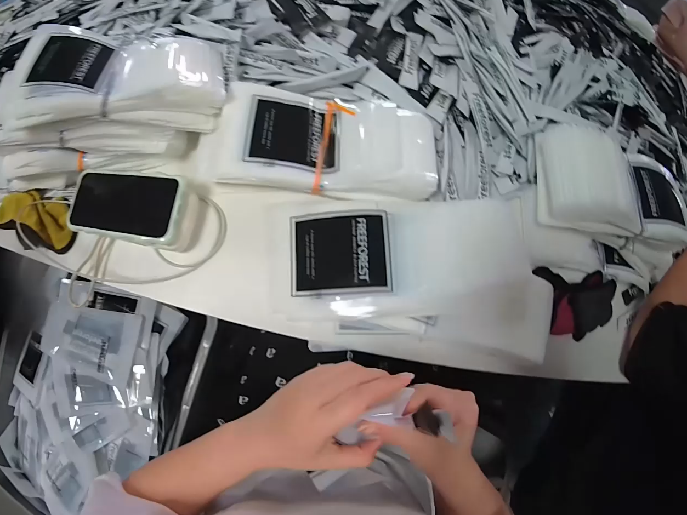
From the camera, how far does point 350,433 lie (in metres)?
0.229

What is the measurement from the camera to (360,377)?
224 mm

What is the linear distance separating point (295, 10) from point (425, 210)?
0.311 meters

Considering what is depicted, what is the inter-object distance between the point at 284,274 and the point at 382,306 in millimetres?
108

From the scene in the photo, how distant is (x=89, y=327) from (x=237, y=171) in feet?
1.219

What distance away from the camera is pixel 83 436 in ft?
1.221

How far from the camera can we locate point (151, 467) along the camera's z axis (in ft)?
0.769

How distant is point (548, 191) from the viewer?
328 millimetres

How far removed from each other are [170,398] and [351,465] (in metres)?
0.318

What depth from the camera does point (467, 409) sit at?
222mm

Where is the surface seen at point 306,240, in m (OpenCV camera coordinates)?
(-0.038, -0.018, 0.355)

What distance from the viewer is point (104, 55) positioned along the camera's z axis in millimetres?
258

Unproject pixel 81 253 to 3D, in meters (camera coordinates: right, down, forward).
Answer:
(-0.335, -0.005, 0.338)

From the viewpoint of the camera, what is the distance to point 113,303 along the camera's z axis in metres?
0.451

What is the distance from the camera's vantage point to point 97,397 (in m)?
0.395

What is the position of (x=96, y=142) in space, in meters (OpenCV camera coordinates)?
(-0.276, -0.135, 0.293)

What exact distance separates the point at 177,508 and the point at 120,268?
11.40 inches

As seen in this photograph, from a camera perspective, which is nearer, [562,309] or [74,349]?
[562,309]

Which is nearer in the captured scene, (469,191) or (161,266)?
(161,266)

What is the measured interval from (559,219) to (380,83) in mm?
268
